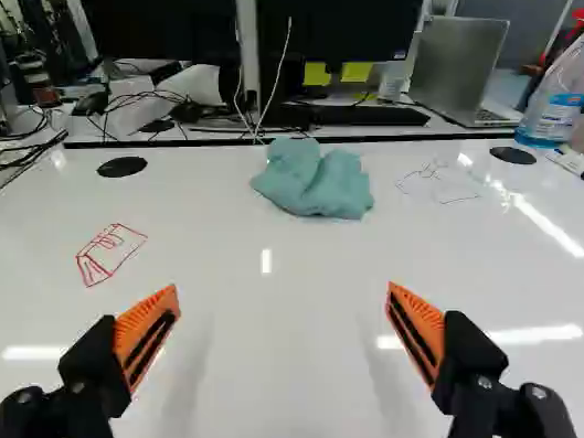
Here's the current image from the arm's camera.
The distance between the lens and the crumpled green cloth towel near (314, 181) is 43.8 cm.
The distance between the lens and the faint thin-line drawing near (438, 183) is 49.7 cm.
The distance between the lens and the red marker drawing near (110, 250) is 30.8 cm.
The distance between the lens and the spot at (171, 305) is 16.8 cm.
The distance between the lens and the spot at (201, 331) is 23.2 cm.
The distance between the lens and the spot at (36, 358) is 19.9 cm.
